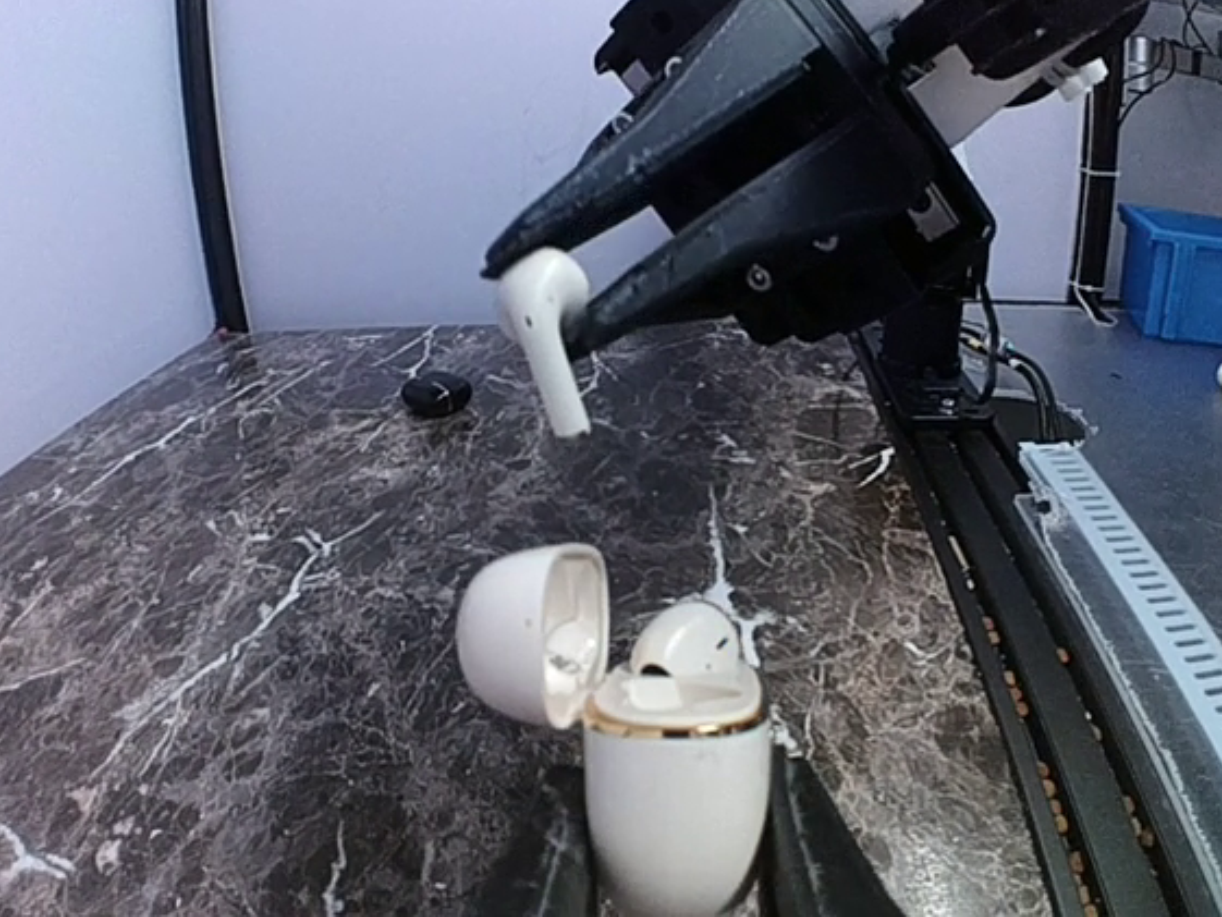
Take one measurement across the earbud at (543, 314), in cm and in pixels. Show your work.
True size: about 2.4 cm
Edges: (543, 249), (543, 404)
Size in the image = 404 - 249 = 155 px
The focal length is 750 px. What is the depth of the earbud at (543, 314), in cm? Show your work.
Depth = focal length * true size / size in the image = 750 * 2.4 / 155 = 11.6 cm
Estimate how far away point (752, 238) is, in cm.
12.9
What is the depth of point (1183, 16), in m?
0.642
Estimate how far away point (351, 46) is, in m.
0.710
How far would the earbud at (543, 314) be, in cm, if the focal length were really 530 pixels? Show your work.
Depth = focal length * true size / size in the image = 530 * 2.4 / 155 = 8.2 cm
